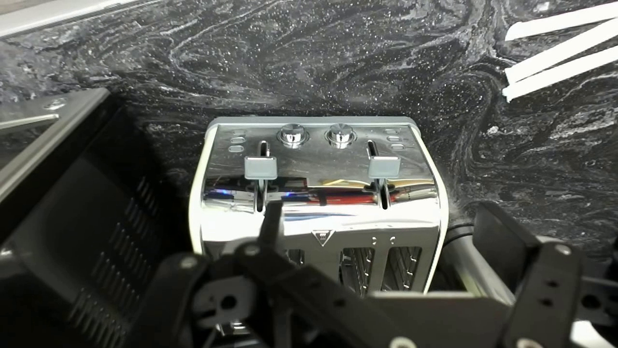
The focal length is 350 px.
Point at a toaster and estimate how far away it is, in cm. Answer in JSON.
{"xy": [321, 219], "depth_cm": 33.3}
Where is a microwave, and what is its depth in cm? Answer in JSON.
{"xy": [91, 202], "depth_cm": 34.6}
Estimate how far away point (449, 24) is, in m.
0.400
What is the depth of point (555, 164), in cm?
53.1
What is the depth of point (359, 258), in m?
0.367
